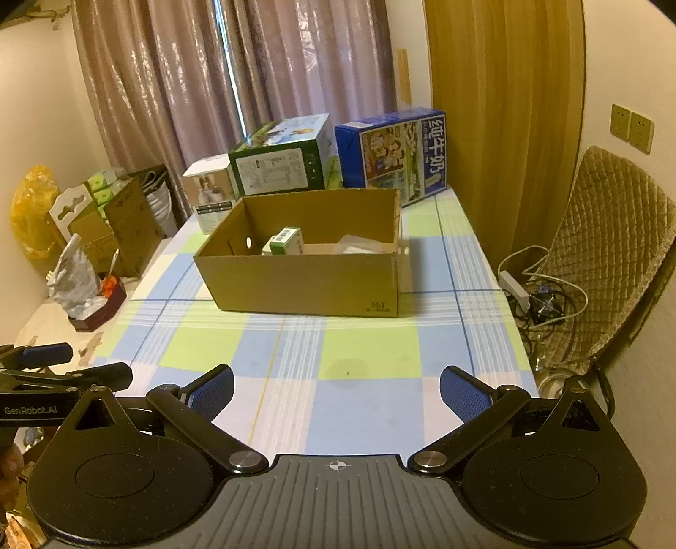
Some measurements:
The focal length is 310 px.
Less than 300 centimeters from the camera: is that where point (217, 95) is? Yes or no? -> yes
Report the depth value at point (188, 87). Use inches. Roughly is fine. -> The depth is 53 inches.
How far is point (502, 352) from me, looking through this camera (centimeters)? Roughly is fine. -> 43 centimeters, roughly.
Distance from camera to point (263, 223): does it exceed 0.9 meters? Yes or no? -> no
